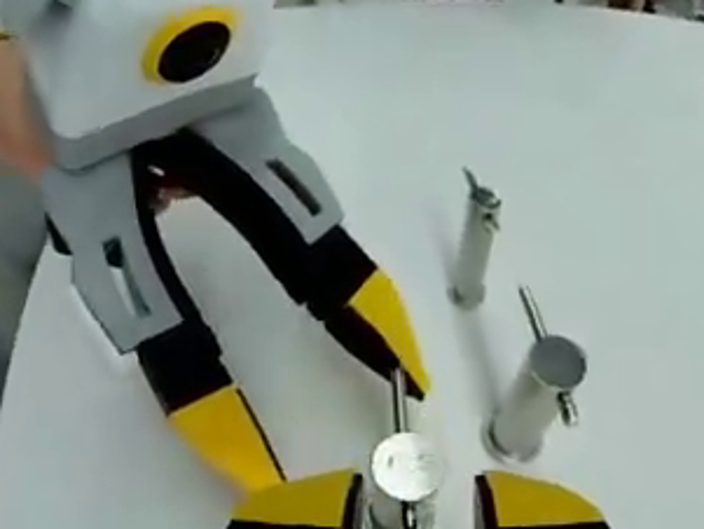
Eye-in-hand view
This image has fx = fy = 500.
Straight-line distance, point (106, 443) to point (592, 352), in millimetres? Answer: It comes to 224 millimetres.
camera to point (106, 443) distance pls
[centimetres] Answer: Depth: 18.7 centimetres.
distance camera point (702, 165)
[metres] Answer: Its depth is about 0.303 metres.
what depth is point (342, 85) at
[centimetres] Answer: The depth is 37.1 centimetres.
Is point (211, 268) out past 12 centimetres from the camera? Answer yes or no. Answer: yes
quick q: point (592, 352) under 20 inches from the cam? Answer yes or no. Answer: yes
